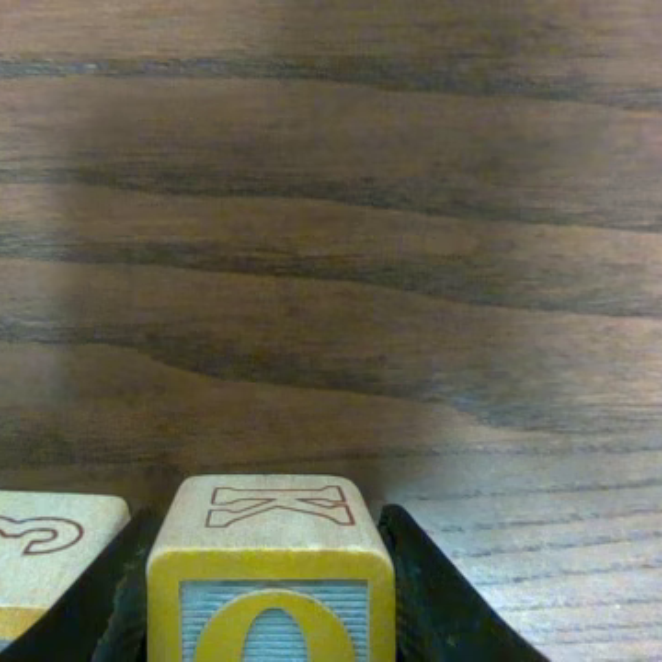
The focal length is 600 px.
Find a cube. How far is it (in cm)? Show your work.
Location: (269, 570)
Edges: (148, 568), (392, 568)
Size in pixels = 392 − 148 = 244 px
Actual size ≈ 2.9 cm
Depth = focal length × actual size / size in pixels = 600 × 2.9 / 244 = 7.1 cm
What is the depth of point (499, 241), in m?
0.093
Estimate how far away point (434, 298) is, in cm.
9.5
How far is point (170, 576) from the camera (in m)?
0.070
